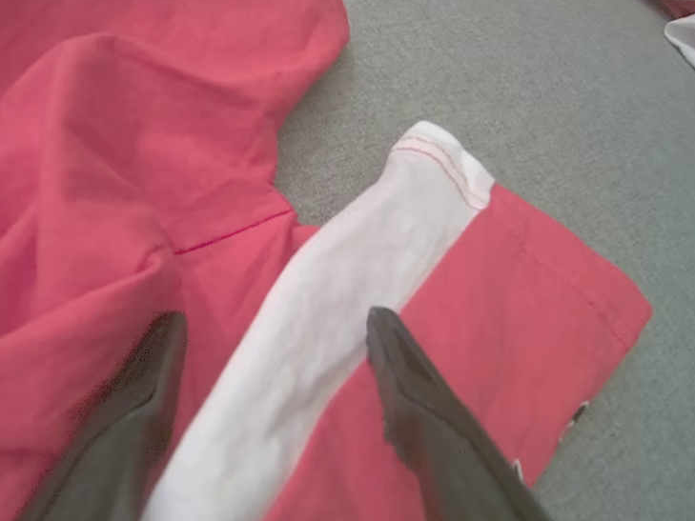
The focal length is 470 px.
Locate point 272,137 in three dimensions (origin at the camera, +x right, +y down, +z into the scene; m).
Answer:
(-0.022, -0.036, 0.138)

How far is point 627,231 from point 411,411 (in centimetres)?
16.9

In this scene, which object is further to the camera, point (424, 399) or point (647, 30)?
point (647, 30)

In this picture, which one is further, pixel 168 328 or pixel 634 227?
pixel 634 227

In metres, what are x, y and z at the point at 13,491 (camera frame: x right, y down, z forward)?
(-0.054, 0.038, 0.066)

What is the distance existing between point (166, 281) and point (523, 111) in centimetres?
18.5

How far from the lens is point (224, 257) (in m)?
0.118

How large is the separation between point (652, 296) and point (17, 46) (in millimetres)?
234

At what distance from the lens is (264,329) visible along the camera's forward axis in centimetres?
9.2

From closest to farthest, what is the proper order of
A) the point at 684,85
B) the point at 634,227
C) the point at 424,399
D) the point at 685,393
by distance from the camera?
the point at 424,399 < the point at 685,393 < the point at 634,227 < the point at 684,85

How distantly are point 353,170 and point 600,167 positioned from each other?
12.4 cm

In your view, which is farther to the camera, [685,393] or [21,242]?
[685,393]

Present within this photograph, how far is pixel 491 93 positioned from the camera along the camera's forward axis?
0.217m

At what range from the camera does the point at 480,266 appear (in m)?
0.136

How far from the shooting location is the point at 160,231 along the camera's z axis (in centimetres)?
10.0

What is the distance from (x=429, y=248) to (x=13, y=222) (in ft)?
0.326

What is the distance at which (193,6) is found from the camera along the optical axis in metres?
0.145

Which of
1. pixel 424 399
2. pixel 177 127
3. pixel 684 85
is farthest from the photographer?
pixel 684 85

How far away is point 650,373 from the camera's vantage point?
0.593ft

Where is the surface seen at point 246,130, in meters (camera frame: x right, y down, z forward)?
(-0.029, -0.037, 0.131)

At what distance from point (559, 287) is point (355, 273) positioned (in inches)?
2.74

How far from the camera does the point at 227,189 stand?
4.94 inches

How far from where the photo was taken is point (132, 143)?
0.374 feet
